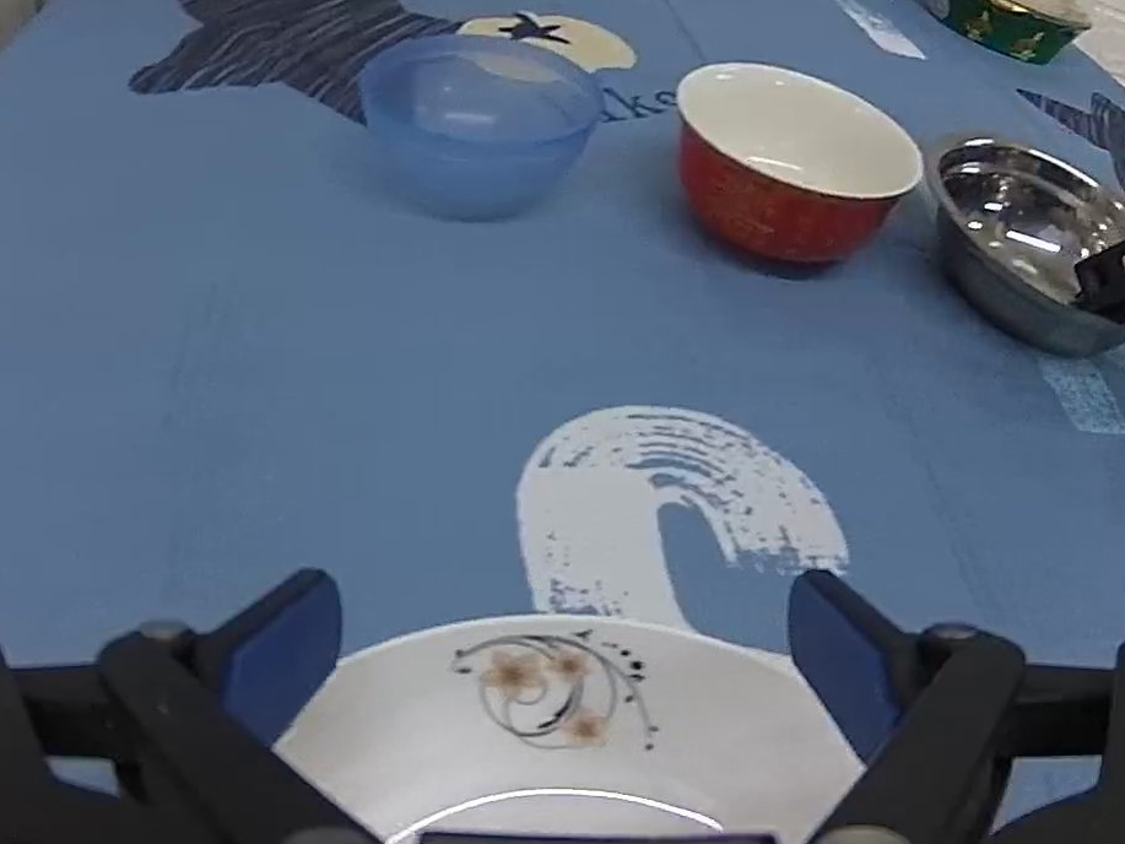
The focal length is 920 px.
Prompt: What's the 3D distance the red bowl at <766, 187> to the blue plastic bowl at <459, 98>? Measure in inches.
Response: 5.8 in

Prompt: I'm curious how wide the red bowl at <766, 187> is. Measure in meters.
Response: 0.086 m

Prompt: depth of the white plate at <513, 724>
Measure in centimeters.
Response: 19.0 cm

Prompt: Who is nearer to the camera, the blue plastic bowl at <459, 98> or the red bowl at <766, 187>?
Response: the red bowl

